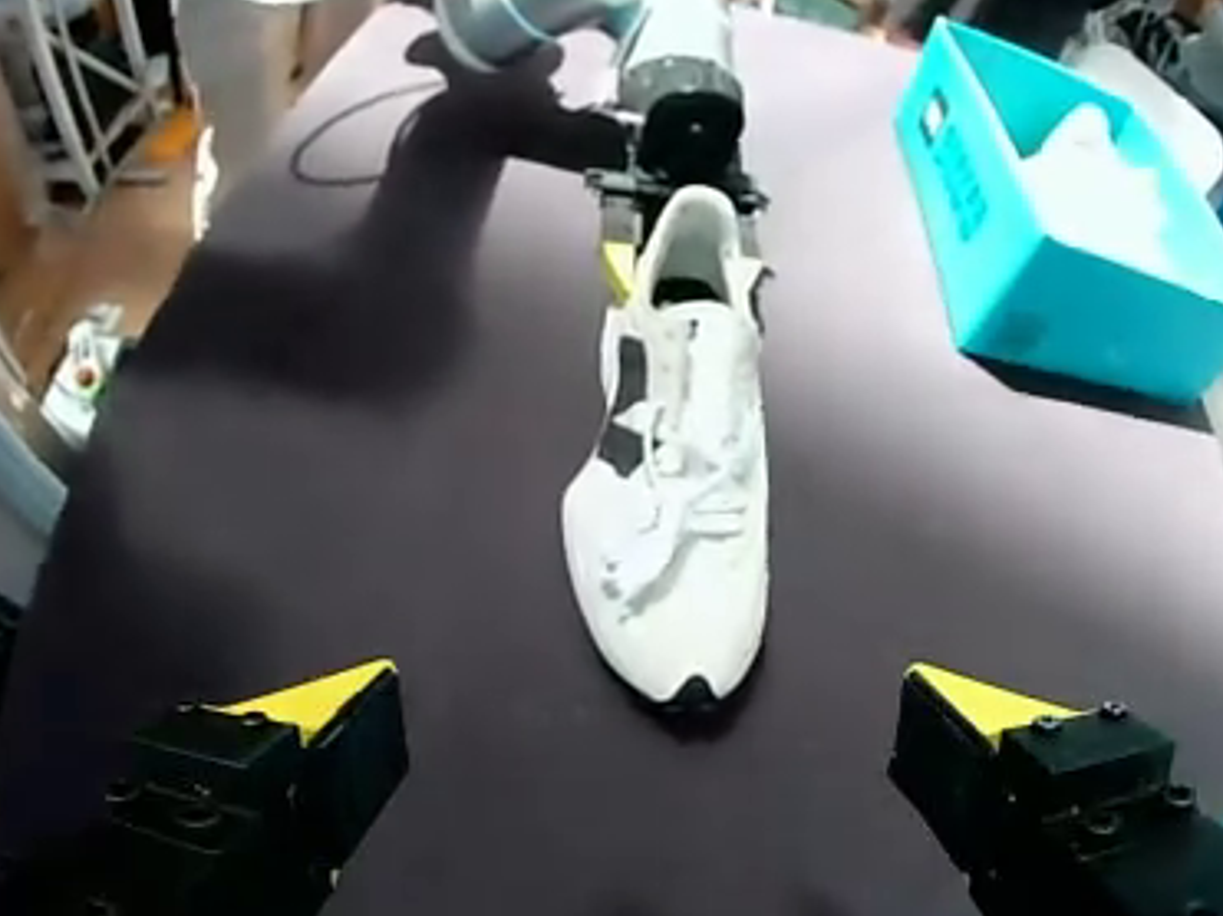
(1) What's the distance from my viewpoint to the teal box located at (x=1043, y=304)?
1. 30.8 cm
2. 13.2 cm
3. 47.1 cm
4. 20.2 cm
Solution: 3
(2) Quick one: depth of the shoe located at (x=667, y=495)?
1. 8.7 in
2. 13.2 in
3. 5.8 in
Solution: 2
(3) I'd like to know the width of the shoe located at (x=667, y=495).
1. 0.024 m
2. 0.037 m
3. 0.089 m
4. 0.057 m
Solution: 3
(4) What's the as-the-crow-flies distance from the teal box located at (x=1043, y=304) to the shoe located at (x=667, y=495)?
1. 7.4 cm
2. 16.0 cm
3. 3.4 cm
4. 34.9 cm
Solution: 4
